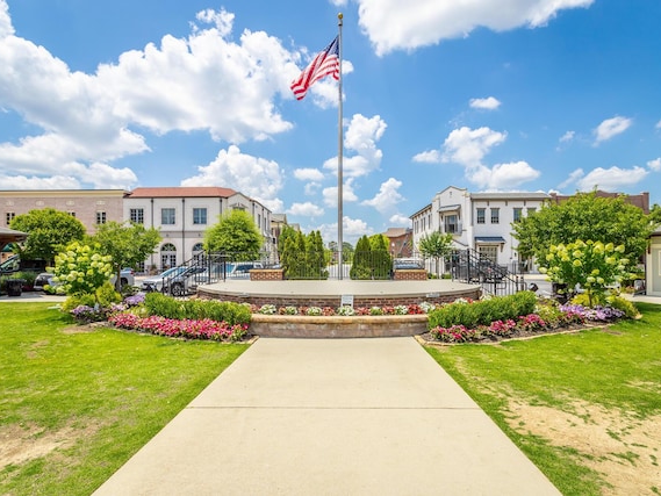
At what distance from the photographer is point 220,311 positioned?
8.94m

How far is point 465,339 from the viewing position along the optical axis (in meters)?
8.08

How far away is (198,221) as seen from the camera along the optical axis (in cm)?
4098

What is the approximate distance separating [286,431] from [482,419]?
2419mm

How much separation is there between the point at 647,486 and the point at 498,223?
36961mm

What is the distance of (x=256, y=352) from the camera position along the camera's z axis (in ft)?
24.4

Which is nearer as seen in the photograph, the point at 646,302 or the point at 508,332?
the point at 508,332

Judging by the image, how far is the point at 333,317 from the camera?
871 centimetres

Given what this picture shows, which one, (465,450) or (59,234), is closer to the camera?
(465,450)

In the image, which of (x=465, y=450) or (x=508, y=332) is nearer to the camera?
(x=465, y=450)

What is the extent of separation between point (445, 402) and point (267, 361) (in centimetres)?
346

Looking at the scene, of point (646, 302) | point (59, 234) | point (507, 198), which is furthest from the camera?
point (507, 198)

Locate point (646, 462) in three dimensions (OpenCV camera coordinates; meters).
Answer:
(3.16, 2.15, 3.32)

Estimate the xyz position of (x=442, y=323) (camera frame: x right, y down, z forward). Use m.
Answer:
(2.74, 1.86, 8.33)

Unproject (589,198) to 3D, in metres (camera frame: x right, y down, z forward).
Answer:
(11.24, -2.15, 14.50)

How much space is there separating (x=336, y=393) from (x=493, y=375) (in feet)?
9.22

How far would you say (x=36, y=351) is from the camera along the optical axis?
7787 millimetres

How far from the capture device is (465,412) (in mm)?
4416

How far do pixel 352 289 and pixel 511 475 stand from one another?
27.1 feet

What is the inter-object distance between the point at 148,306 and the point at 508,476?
1001 cm

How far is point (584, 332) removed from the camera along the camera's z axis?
9.06 m

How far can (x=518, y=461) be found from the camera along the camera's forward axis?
3.35 m

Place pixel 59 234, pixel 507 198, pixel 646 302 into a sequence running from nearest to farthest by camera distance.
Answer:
pixel 646 302 → pixel 59 234 → pixel 507 198
